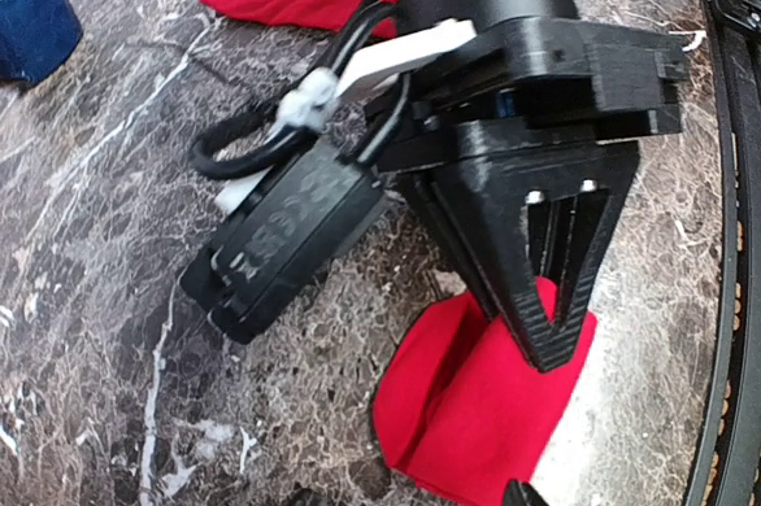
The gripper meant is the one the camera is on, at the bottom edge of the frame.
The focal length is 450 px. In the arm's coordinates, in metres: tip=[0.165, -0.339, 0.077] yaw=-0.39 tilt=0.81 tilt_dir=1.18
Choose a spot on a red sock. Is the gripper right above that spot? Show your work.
Red sock: pixel (469, 417)
Spot straight below the gripper: (414, 484)
Error right in the picture ≈ 0.018 m
Error up in the picture ≈ 0.022 m
Picture right, in the arm's axes = (cos(yaw), sin(yaw)) = (cos(-0.39), sin(-0.39)) = (0.925, -0.380)
Picture up, in the arm's axes = (-sin(yaw), cos(yaw)) = (0.380, 0.925)
Move = error right × picture right + error up × picture up = 0.018 × (0.925, -0.380) + 0.022 × (0.380, 0.925) = (0.025, 0.014) m
Target = tip + move = (0.165, -0.339) + (0.025, 0.014) = (0.190, -0.325) m
Distance to move = √(0.025² + 0.014²) = 0.029 m
Lined up (within 0.02 m)? 0.029 ≥ 0.02, so no
